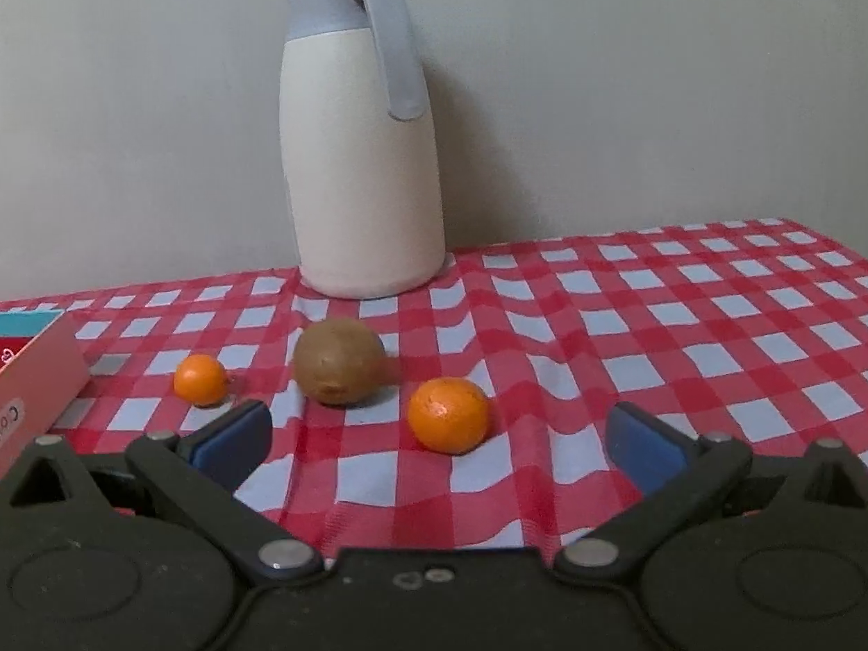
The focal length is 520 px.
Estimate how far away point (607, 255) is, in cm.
44.0
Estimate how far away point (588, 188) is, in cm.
51.4
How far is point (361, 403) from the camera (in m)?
0.277
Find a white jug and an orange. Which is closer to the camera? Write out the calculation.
White jug: pixel (358, 149), depth ~ 35.4 cm
Orange: pixel (447, 409), depth ~ 22.4 cm
Comparison: 22.4 < 35.4
Closer: orange
